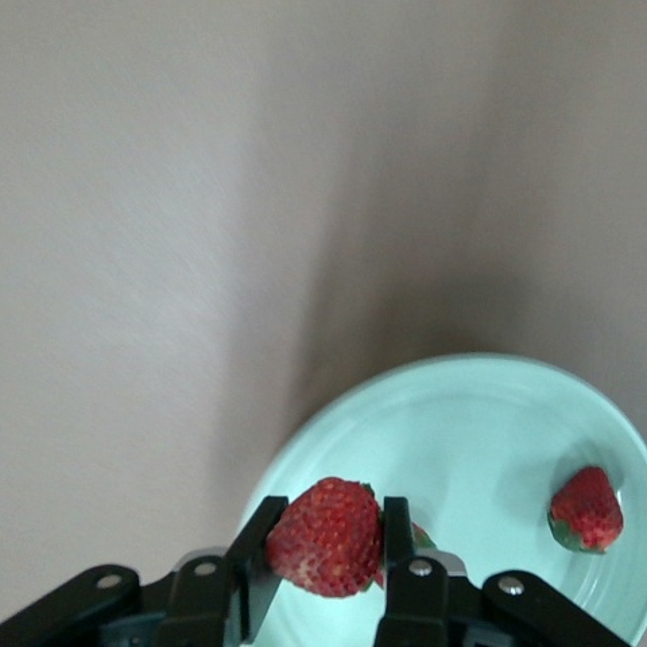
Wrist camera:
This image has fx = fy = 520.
To blur out the part of the pale mint-green plate at column 475, row 437 for privacy, which half of the image should I blur, right or left? Answer: right
With x growing to the right, is centre_x minus the pale mint-green plate at column 475, row 437's x less than zero? Answer: yes
